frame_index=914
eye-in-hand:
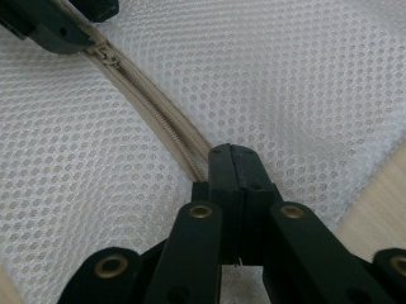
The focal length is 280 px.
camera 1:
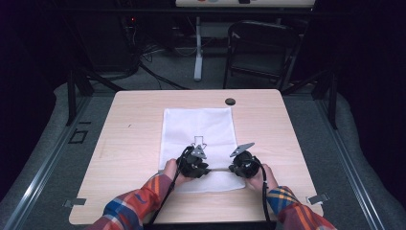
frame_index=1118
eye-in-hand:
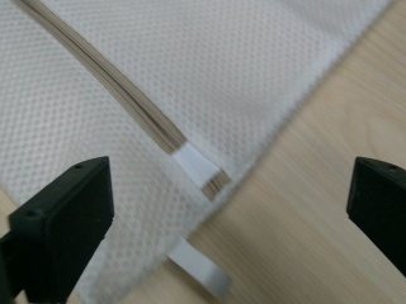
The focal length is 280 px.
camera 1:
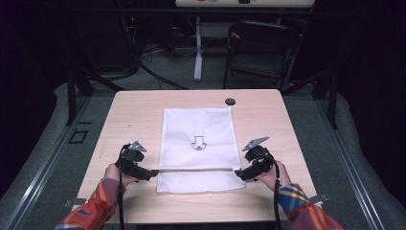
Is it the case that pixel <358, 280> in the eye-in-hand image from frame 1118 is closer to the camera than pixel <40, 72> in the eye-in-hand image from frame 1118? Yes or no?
Yes.
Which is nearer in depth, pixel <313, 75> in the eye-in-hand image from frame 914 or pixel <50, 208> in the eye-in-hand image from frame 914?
Pixel <50, 208> in the eye-in-hand image from frame 914.
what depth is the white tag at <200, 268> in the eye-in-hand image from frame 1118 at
About 135 mm.
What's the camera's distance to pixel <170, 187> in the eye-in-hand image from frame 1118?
About 146 mm.
